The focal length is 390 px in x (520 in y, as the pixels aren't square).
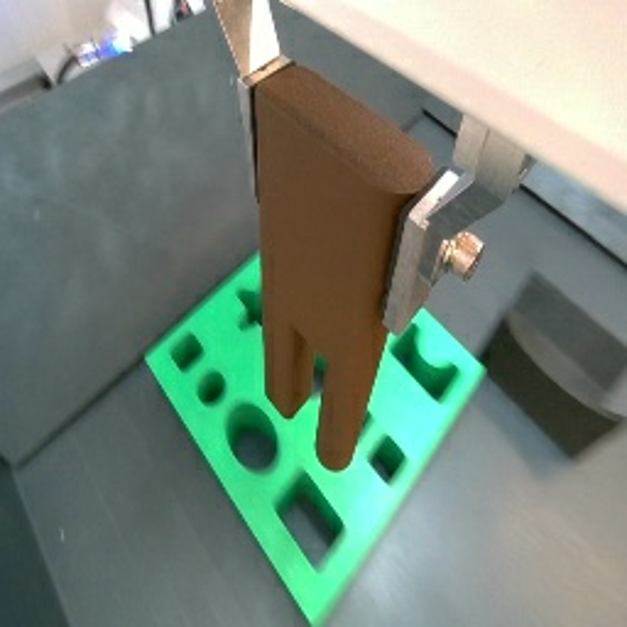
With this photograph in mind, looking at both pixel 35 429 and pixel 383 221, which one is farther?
pixel 35 429

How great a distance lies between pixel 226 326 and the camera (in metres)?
0.39

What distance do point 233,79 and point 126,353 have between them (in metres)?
0.27

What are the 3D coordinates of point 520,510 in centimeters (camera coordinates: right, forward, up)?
(20.6, 36.4, -14.0)

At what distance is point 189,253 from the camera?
17.67 inches

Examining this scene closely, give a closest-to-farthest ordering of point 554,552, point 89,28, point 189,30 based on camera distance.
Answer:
point 554,552
point 189,30
point 89,28

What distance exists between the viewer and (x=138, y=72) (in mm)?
397

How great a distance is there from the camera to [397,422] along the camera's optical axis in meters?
0.35

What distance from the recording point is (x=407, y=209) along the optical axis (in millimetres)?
115

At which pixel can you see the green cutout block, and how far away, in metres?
(295,454), 0.336 metres

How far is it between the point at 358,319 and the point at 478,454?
0.30 m

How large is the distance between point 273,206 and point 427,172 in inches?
2.52

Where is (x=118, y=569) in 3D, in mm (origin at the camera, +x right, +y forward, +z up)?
(-166, 338, -169)

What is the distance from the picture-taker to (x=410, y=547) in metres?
0.35

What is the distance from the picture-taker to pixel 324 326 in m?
0.17

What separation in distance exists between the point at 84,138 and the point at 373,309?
363 millimetres

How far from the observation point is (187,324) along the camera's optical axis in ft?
1.28

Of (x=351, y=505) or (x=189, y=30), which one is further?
(x=189, y=30)
